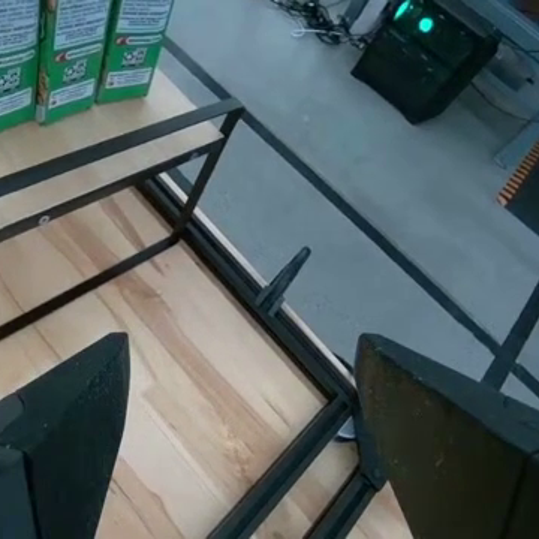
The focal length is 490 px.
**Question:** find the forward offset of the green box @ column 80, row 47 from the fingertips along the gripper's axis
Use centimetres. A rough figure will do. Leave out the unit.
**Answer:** 23

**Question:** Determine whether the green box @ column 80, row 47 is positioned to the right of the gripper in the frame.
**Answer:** No.

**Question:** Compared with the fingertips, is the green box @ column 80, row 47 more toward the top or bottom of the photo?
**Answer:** Top.

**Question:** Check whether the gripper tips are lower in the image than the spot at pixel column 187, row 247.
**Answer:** Yes.

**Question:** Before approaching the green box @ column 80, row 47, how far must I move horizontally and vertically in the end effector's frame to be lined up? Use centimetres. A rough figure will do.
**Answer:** left 9 and up 8

